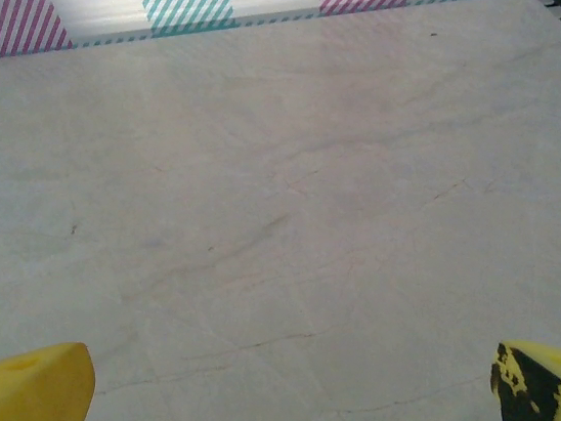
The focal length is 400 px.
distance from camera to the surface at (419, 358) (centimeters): 16.5
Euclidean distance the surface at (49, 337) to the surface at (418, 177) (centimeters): 20.9
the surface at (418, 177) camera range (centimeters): 23.2
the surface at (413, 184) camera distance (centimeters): 22.9
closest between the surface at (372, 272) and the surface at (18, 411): surface at (18, 411)
